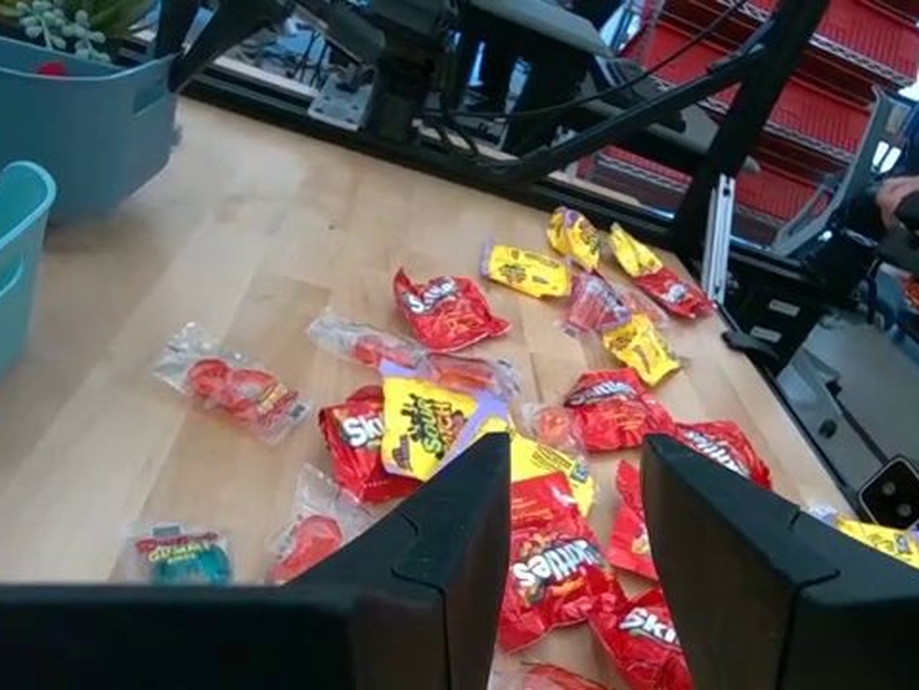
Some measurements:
In image terms, is the candy seen at <429, 424> left of the end effector?
Yes.
How far forward along the tool axis does the candy seen at <429, 424> sit relative to the gripper's fingertips, in centimeters? Tell me briefly.
The candy seen at <429, 424>: 18.8 centimetres.
